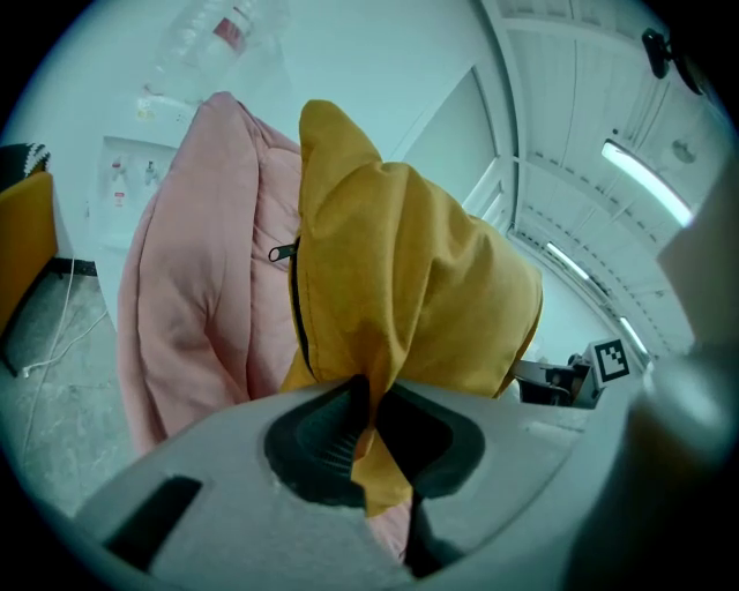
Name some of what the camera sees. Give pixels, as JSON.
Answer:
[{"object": "pillow", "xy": [404, 277]}, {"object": "chair", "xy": [195, 289]}]

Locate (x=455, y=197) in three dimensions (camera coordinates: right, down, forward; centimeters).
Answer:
(111.0, -122.1, 197.6)

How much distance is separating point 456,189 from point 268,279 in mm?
2392

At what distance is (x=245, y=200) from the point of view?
19.8cm

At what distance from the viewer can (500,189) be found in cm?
255.1

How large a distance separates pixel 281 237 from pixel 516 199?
4.592 meters

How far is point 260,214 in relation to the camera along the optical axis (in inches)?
9.63

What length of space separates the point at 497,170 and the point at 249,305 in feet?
10.510

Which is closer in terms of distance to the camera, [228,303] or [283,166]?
[228,303]

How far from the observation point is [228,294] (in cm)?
18.0

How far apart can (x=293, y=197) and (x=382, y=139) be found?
3.242 ft

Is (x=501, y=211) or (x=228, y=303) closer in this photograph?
(x=228, y=303)

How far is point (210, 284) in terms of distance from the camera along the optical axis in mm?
148

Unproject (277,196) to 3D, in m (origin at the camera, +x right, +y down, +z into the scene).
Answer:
(-0.154, -0.158, 0.249)

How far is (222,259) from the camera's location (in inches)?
6.50

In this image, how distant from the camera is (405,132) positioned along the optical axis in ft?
2.903

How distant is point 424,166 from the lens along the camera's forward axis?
133.9 centimetres

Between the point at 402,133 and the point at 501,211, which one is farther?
the point at 501,211
